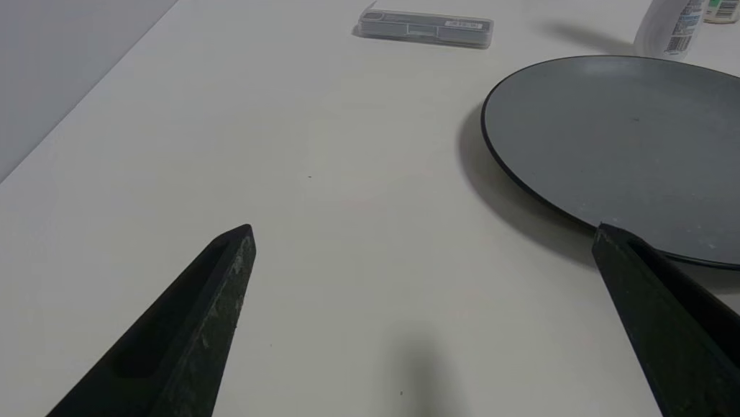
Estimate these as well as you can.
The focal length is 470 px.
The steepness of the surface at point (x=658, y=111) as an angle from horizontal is 2 degrees.
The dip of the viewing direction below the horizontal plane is 42 degrees.
